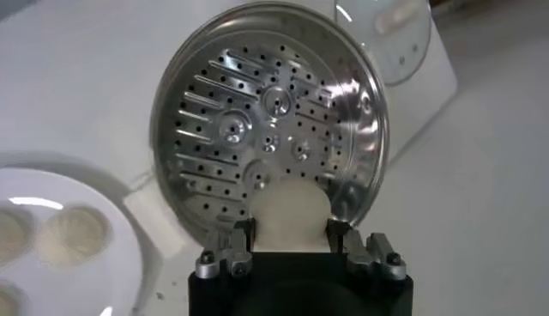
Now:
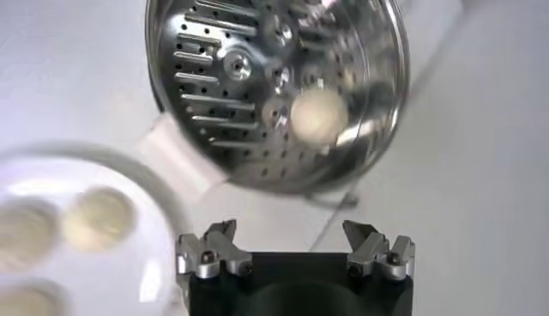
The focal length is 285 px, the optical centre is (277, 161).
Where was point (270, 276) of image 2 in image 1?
on the gripper
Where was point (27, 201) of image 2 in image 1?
[7, 208]
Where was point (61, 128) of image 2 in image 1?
[56, 142]
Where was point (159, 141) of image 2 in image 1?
[146, 200]
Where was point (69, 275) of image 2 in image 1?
[32, 283]
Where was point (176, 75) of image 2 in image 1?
[174, 131]
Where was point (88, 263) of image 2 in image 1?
[54, 274]
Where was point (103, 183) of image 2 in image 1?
[85, 202]
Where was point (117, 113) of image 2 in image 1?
[112, 137]
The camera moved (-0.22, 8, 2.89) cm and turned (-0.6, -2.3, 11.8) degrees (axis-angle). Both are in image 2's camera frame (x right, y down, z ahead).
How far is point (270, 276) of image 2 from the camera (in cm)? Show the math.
Match in image 1: it moves with the camera, so can't triangulate
Depth: about 14.6 cm
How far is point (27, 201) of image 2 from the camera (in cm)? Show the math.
Match in image 1: (7, 208)
Lens distortion: small
Corrected for the turn = (7, 208) rotated by (0.6, 2.3, -11.8) degrees = (43, 254)
Disparity in y = 254 - 201 = 53 px
Pixels from centre = 254 - 161 = 93 px
Depth = (focal length * move down - pixels from centre * move ahead) / disparity = (285 * 8 - 93 * 2.89) / 53 = (2280 - 268.77) / 53 = 2011.23 / 53 = 37.9 cm
